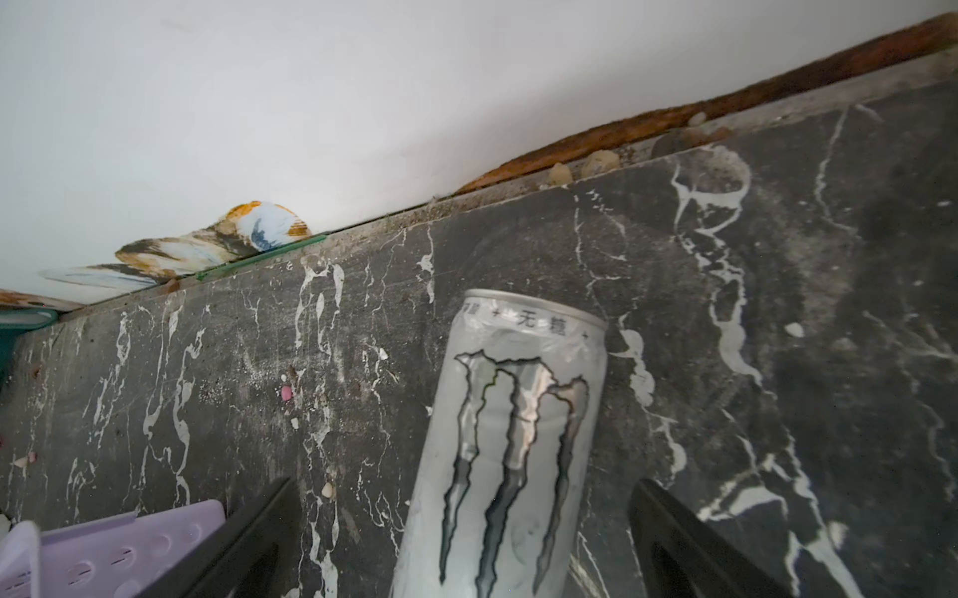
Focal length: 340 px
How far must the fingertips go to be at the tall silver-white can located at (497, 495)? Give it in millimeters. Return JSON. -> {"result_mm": 9}
